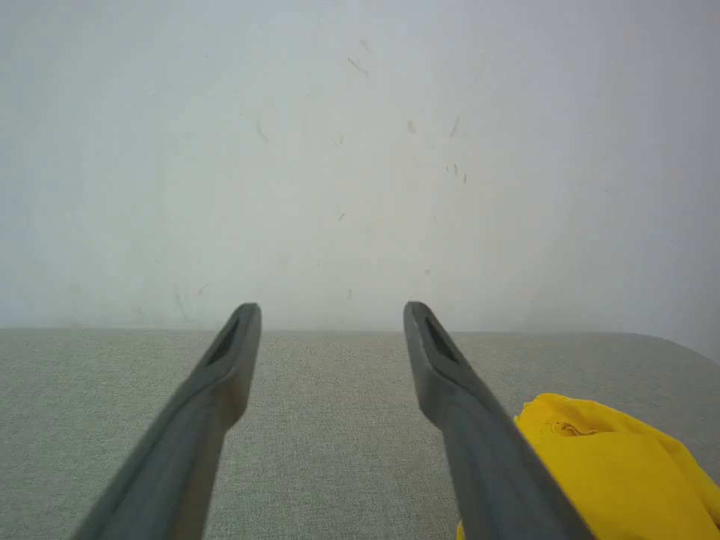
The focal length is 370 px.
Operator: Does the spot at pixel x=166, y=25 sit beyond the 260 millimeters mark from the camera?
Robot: yes
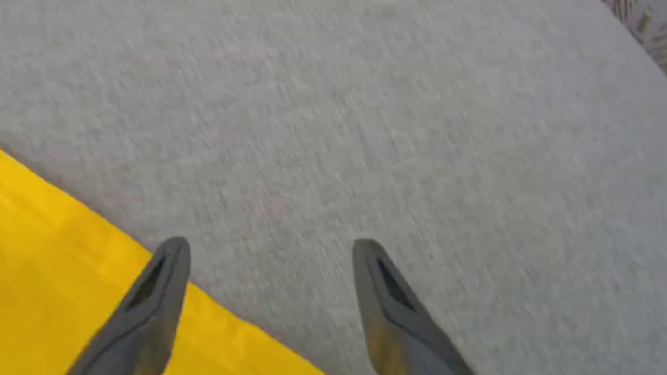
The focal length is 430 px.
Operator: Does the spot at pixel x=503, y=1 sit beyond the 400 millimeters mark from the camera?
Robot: no
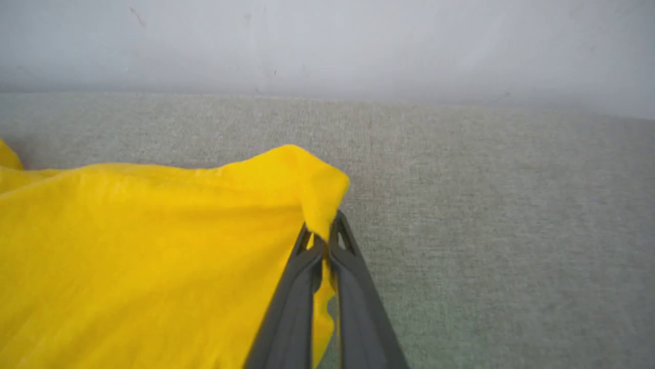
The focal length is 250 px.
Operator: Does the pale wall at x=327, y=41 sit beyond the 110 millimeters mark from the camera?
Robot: yes
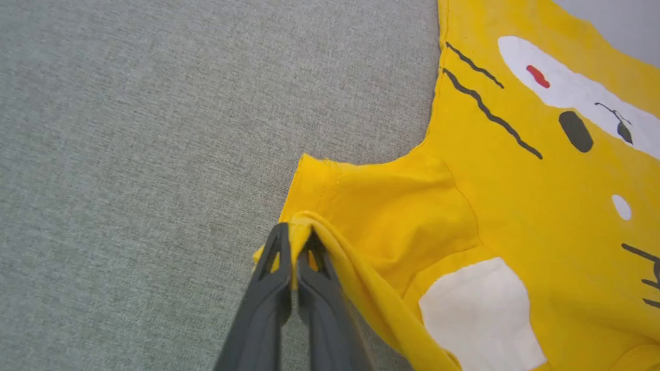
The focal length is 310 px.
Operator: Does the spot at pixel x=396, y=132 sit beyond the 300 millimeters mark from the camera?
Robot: no
